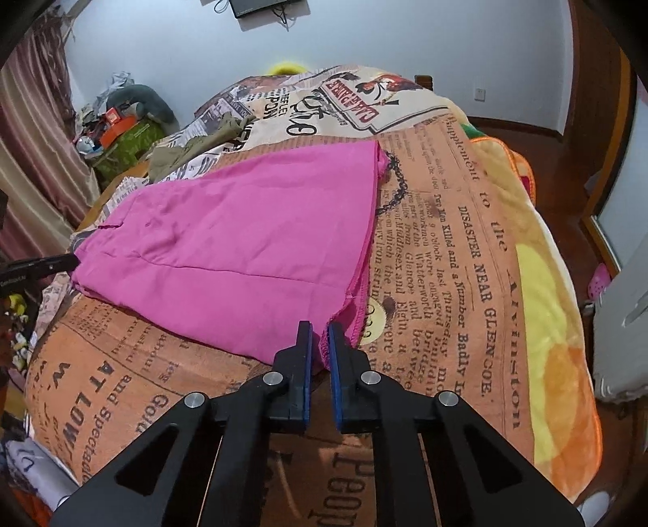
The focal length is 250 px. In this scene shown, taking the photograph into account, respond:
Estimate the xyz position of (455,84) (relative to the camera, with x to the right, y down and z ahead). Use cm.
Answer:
(90.3, -119.7, 110.7)

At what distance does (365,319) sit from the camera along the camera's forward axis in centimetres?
15.0

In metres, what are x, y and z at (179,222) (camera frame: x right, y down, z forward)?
(-0.134, -0.045, 0.215)

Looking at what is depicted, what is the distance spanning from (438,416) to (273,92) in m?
0.783

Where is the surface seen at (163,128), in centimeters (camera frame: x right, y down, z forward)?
(-115.3, -105.8, 140.2)

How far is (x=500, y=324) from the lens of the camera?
5.56 inches

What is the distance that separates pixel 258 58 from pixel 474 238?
1.619m

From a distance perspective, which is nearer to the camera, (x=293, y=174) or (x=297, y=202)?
(x=297, y=202)

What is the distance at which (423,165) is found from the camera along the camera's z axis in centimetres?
27.1

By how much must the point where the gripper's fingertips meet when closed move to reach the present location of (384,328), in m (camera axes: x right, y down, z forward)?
(0.040, 0.000, 0.017)

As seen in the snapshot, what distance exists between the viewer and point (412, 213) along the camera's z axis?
0.220m

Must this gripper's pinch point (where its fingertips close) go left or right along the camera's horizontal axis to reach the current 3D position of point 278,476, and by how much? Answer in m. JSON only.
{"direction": "left", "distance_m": 0.018}

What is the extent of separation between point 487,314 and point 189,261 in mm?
224

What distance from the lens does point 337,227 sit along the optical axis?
19.2 cm

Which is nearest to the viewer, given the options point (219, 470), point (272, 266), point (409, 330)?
point (219, 470)

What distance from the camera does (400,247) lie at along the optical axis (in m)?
0.194

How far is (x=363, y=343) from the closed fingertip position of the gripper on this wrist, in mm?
28

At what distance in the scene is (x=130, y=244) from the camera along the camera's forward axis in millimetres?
193

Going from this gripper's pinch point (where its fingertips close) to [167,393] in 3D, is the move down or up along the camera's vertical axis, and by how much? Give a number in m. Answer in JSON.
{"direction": "down", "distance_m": 0.026}

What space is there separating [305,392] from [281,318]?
67mm

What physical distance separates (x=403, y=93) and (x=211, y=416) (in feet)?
1.748

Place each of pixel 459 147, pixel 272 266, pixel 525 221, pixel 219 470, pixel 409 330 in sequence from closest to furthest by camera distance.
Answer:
pixel 219 470, pixel 409 330, pixel 272 266, pixel 525 221, pixel 459 147

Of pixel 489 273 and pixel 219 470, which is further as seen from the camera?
pixel 489 273

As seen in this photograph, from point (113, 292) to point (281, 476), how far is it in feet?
0.578

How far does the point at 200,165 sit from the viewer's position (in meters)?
0.404

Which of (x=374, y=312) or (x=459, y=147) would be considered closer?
(x=374, y=312)

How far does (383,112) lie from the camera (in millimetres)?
367
